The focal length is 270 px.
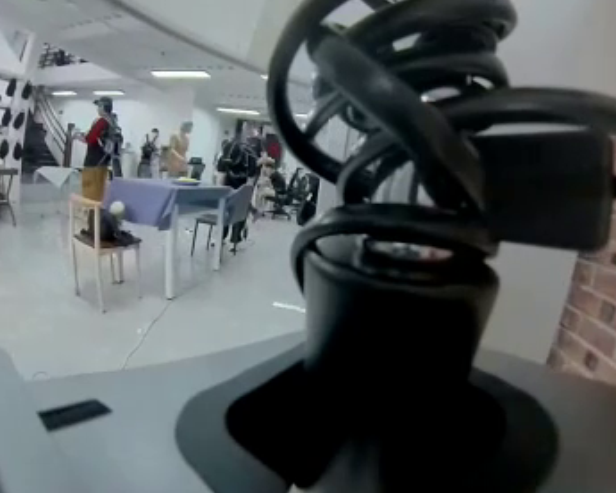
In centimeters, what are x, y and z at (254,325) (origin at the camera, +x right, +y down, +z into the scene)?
(-35.4, 51.7, 179.7)

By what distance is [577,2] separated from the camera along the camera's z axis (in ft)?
0.831

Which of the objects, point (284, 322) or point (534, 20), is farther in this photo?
point (284, 322)

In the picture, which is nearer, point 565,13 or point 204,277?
point 565,13

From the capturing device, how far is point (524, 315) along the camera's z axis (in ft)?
1.433

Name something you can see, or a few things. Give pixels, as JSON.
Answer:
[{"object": "black stem", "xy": [390, 295]}]

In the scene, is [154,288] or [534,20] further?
[154,288]

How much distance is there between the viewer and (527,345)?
0.451 metres

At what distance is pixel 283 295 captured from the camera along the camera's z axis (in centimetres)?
229.1

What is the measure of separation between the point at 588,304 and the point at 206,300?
2.118 m

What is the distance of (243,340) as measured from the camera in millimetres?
1630

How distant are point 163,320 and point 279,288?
3.233 feet

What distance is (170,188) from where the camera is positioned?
1691 millimetres

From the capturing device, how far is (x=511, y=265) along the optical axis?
1.373 ft

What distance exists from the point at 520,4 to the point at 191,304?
2.230 m

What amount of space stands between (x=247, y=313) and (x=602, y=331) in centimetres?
189.4

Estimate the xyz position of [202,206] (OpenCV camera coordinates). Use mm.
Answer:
(-842, -300, 2139)

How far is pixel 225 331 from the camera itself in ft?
5.531
